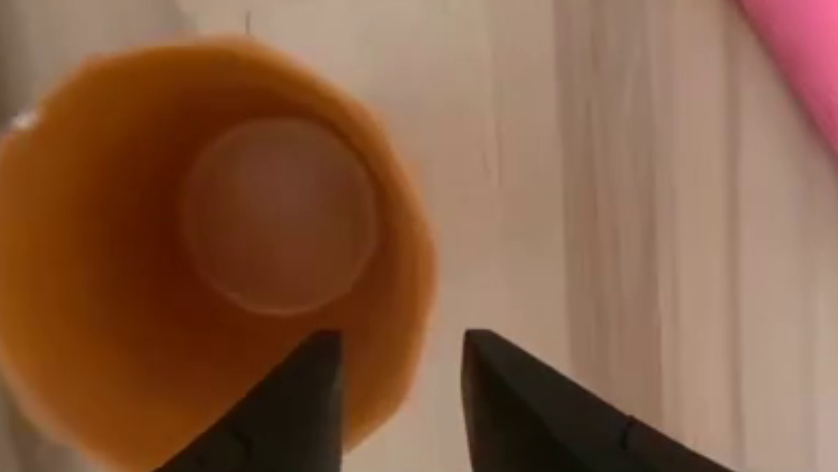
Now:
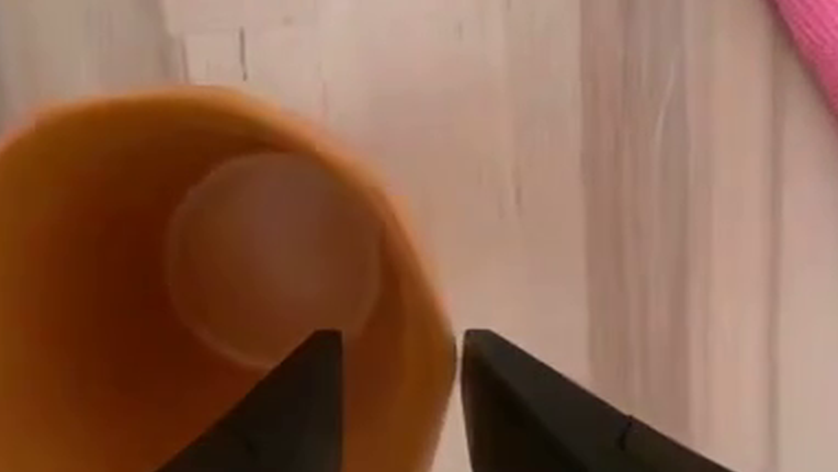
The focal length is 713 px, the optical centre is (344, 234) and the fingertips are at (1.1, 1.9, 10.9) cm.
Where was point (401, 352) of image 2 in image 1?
[393, 293]
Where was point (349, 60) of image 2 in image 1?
[349, 39]
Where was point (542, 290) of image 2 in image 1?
[524, 248]
